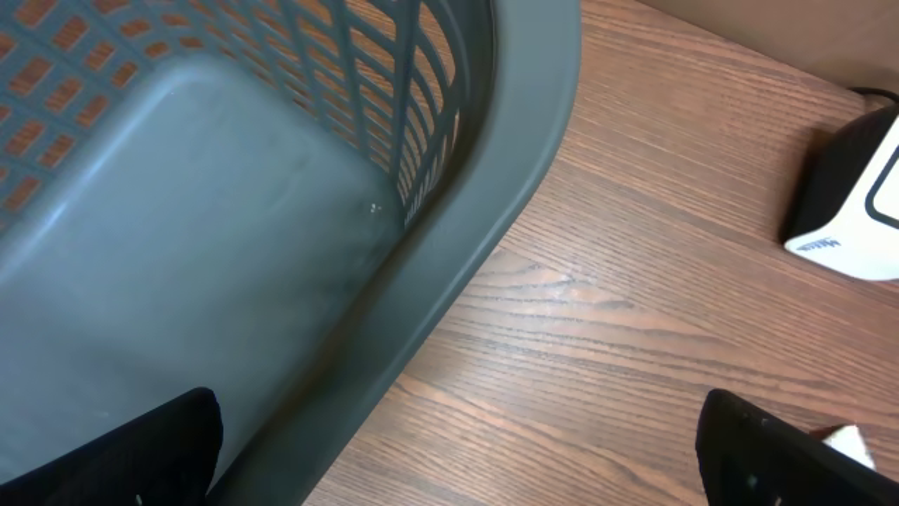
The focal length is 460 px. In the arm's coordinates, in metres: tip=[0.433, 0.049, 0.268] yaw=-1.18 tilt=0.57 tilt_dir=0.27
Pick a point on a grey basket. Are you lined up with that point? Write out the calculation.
Grey basket: pixel (478, 197)
Going straight down, the gripper lands at: (424, 335)
Offset right in the picture ≈ 0.005 m
Offset up in the picture ≈ 0.042 m
Picture right, in the arm's axes = (cos(yaw), sin(yaw)) = (cos(-1.18), sin(-1.18)) = (0.381, -0.925)
Picture up, in the arm's axes = (-sin(yaw), cos(yaw)) = (0.925, 0.381)
Move = offset right × picture right + offset up × picture up = 0.005 × (0.381, -0.925) + 0.042 × (0.925, 0.381) = (0.041, 0.011) m
Target = tip + move = (0.433, 0.049) + (0.041, 0.011) = (0.474, 0.060) m
Length of the move = √(0.041² + 0.011²) = 0.042 m
Lined up (within 0.02 m)? 0.042 ≥ 0.02, so no
